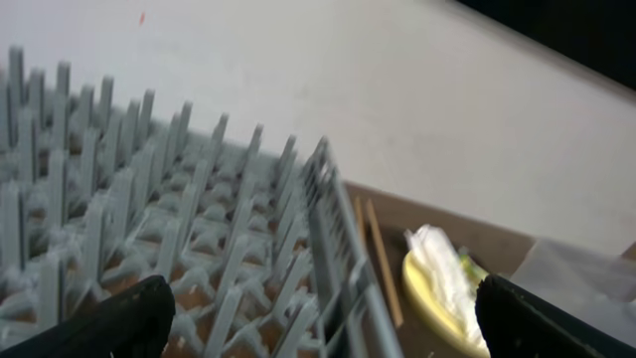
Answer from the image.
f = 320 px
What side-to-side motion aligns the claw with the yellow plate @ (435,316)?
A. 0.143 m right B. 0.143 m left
A
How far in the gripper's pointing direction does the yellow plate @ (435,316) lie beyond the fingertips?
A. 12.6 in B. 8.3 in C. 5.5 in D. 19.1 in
B
